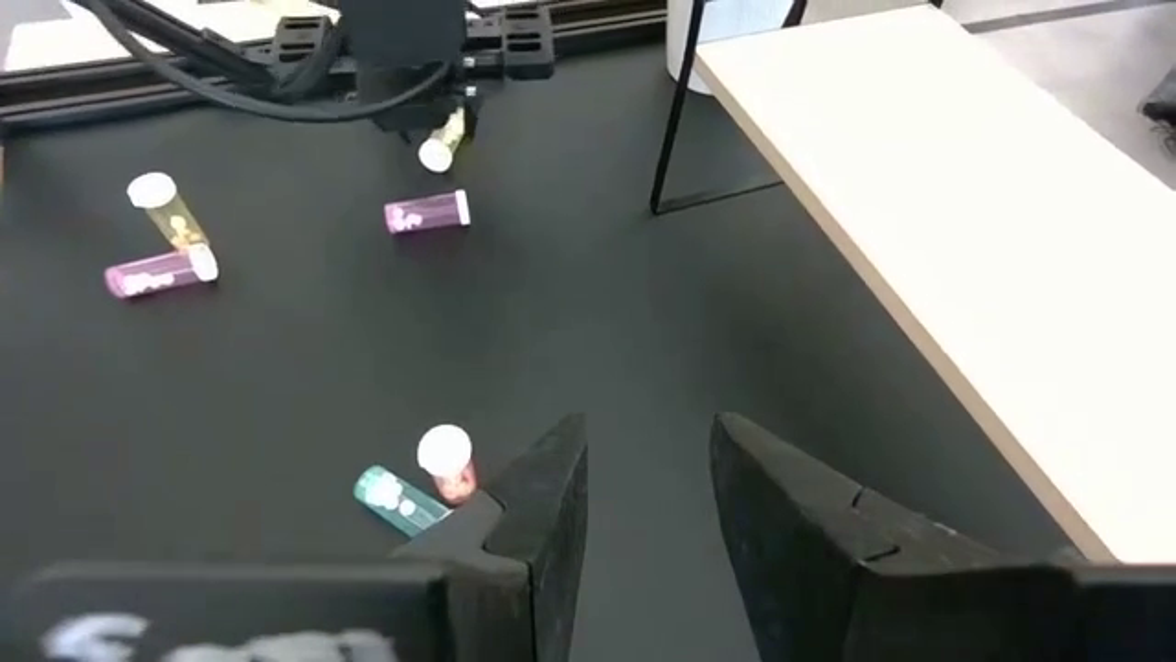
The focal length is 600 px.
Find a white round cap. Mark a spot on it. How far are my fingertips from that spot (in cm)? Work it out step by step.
Where the fingertips would meet: at (648, 435), depth ≈ 10.9 cm
White round cap: at (447, 447), depth ≈ 31.2 cm
Ahead = object depth - fingertip depth = 31.2 - 10.9 = 20.3 cm
Right of the fingertips ≈ -8.6 cm
Down from the fingertips ≈ 4.1 cm
Distance = sqrt(ahead^2 + right^2 + down^2) = sqrt(20.3^2 + (-8.6)^2 + 4.1^2) = 22.4 cm
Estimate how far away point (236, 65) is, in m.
0.515
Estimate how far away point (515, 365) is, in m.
0.411
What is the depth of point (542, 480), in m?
0.075
